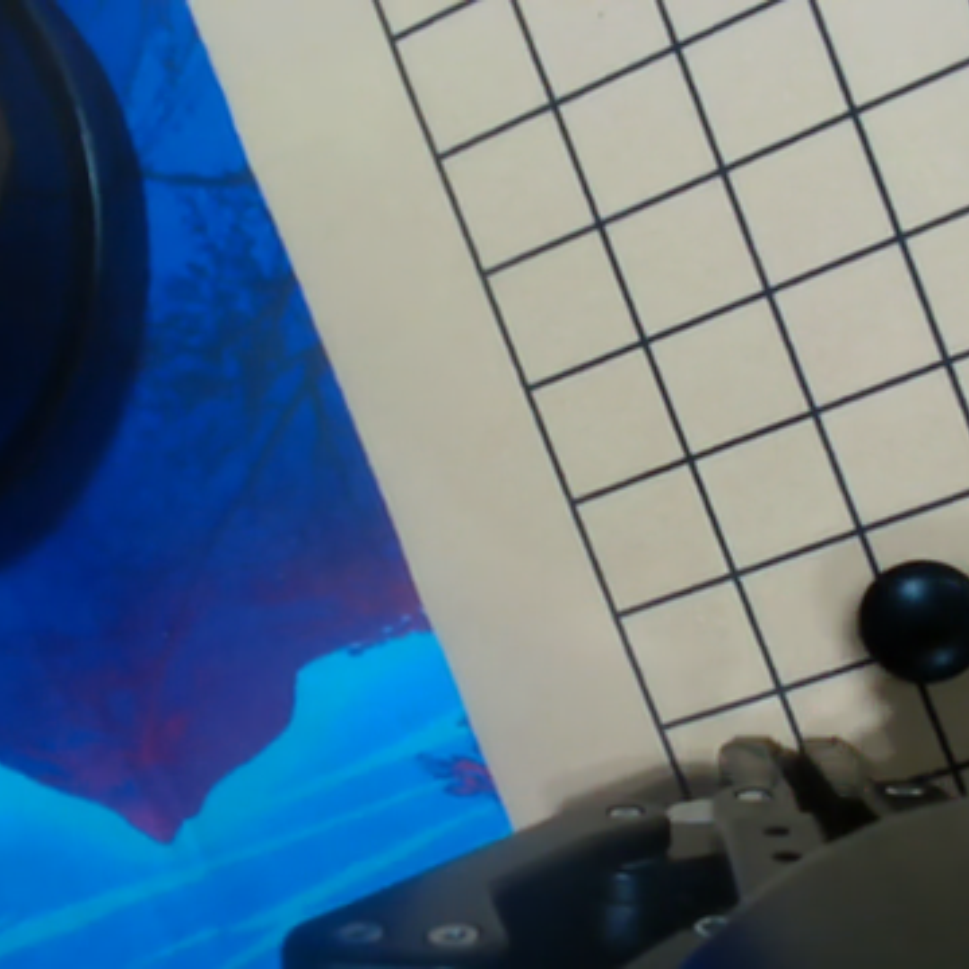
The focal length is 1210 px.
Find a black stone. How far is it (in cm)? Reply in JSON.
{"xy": [924, 620], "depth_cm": 21.2}
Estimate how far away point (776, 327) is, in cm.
21.5
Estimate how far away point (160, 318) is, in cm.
24.0
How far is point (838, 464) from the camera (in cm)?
21.5
